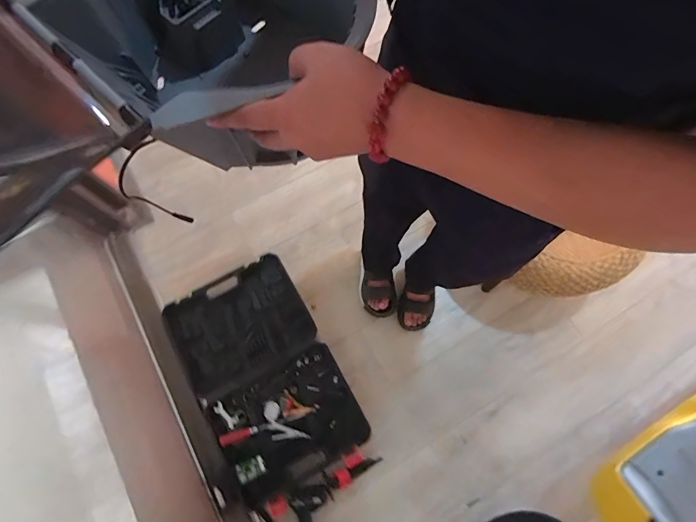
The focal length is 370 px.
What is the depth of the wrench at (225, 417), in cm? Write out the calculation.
Edge pixels: (213, 407), (234, 427)
Actual span parallel to the image plane ≈ 8.8 cm
Span in pixels = sqrt((234 - 213)^2 + (427 - 407)^2) = 29 px
Distance from the camera = focal length * actual span / span in pixels = 370 * 8.8 / 29 = 112.3 cm
